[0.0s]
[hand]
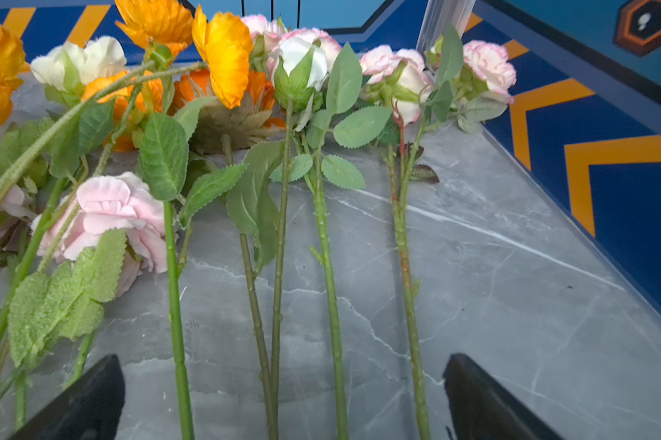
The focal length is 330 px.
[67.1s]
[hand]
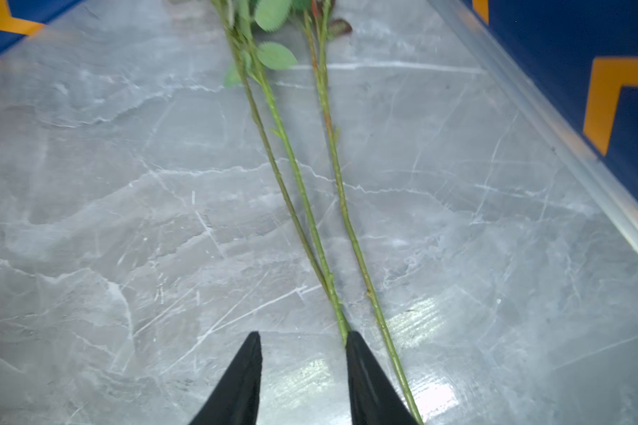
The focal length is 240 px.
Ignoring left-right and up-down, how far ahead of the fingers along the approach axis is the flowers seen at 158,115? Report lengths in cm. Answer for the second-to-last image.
16 cm.
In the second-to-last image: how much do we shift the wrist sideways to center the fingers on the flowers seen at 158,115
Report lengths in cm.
8 cm left.
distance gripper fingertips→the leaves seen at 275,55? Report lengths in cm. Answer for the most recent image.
21 cm.
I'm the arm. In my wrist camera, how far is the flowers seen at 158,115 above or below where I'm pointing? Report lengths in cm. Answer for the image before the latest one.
3 cm up.
